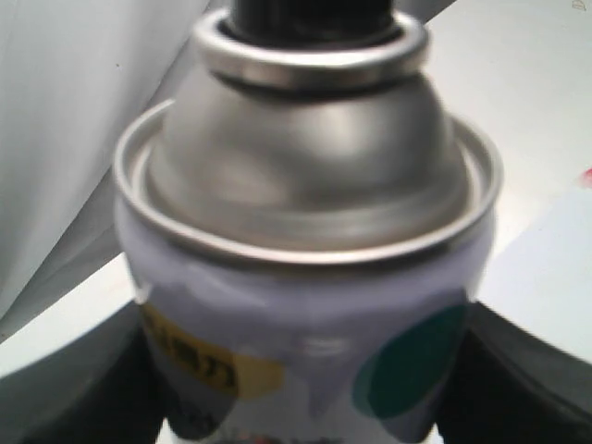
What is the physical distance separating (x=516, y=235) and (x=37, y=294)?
0.77m

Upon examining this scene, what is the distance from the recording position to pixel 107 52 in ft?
2.14

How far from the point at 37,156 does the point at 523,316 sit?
0.66m

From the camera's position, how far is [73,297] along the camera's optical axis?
20.83 inches

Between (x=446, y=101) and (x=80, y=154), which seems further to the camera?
(x=80, y=154)

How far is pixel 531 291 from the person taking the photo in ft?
1.17

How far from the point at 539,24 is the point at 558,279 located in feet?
1.07

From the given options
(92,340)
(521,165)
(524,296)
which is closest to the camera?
(92,340)

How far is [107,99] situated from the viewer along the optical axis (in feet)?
2.26

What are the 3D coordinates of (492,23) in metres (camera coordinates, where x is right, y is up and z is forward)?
(0.241, 0.215, 0.558)

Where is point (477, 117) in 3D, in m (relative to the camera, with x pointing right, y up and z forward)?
(0.193, 0.087, 0.480)

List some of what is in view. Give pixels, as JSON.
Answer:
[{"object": "black nozzle", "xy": [310, 14]}, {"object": "spray can", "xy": [306, 315]}]

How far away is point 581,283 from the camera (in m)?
0.35

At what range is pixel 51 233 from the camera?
75.6 cm

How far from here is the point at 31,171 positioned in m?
0.68

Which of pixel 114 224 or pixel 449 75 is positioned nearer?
pixel 449 75

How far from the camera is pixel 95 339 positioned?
3.42 inches

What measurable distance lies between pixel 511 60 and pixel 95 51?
537 millimetres
